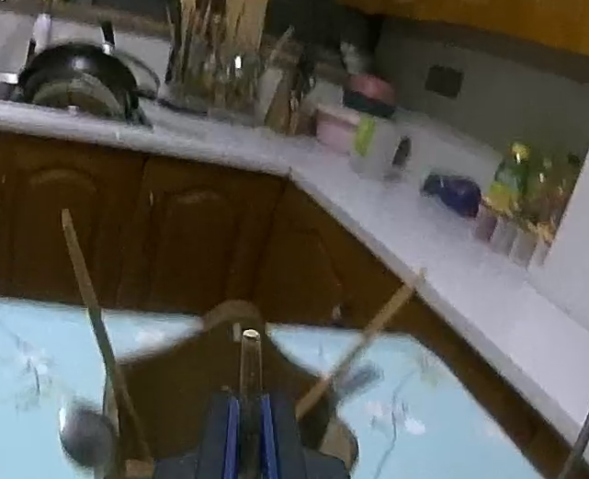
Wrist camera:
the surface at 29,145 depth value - 3.5 feet
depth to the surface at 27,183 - 3.5 feet
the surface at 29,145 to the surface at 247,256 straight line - 1.8 feet
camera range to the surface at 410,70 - 6.4 feet
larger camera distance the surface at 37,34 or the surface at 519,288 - The surface at 37,34
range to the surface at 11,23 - 4.6 feet
